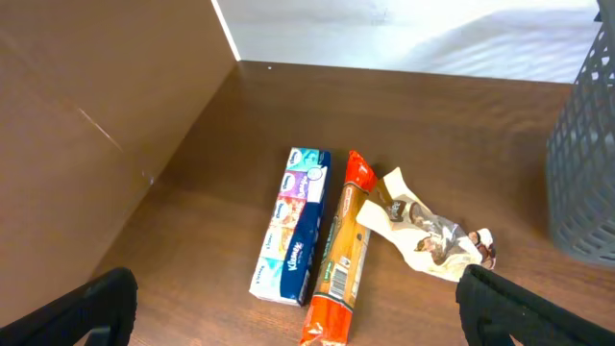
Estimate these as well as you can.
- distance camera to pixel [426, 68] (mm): 706
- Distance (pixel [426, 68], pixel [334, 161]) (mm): 316
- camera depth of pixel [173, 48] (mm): 665
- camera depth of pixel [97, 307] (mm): 72
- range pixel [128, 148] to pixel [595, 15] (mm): 865
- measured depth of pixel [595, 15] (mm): 521
